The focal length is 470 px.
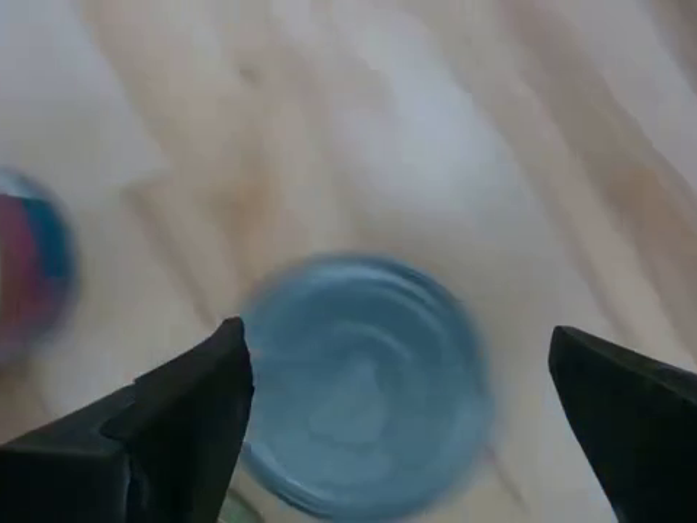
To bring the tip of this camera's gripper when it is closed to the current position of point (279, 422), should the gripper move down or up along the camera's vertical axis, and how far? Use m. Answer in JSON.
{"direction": "down", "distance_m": 0.036}

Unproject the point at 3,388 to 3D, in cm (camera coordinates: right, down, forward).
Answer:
(-14.1, 5.2, 19.4)

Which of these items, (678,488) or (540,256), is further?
(540,256)

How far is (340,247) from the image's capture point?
174mm

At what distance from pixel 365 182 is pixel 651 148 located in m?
0.100

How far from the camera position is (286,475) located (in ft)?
0.531

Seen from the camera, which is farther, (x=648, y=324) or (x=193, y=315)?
(x=193, y=315)

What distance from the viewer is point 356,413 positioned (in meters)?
0.164

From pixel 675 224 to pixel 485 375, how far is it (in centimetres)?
8.4

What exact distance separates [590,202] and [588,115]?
1.19 inches

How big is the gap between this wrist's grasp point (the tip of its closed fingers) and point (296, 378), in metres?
0.068

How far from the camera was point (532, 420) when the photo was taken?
0.166 metres

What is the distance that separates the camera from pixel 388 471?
16.4cm

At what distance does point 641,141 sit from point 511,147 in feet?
0.143

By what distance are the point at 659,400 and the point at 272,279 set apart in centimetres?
13.2

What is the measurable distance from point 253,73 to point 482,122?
86 millimetres

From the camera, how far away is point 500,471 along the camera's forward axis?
168 mm

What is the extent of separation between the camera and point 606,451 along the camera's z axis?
85 mm

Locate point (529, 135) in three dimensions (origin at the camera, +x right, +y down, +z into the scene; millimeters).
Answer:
(64, -44, 164)

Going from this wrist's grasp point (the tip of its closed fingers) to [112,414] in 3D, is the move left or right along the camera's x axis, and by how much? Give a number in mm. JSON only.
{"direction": "left", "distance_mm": 46}

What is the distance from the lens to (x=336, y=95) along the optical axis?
173mm

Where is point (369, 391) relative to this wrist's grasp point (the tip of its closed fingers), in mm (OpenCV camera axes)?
(-6, 26, 56)

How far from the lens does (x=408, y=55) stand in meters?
0.169

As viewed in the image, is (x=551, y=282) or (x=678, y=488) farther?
(x=551, y=282)

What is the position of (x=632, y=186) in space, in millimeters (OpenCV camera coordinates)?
(98, -26, 159)
